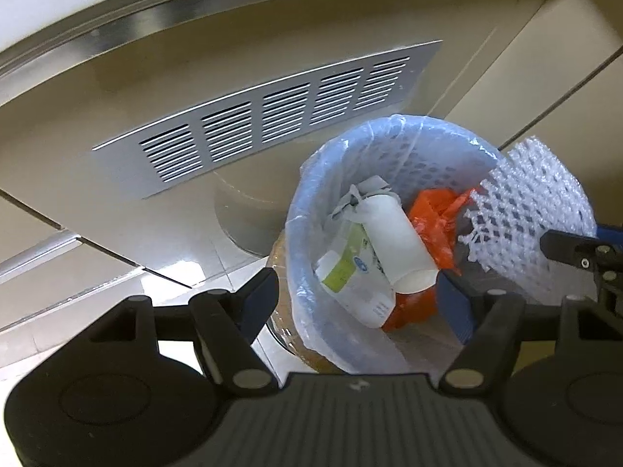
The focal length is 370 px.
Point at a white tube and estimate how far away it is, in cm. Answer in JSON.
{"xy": [410, 268], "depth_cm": 31.4}
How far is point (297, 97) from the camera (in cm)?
21.5
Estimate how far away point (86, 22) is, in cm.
8.5
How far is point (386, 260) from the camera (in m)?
0.316
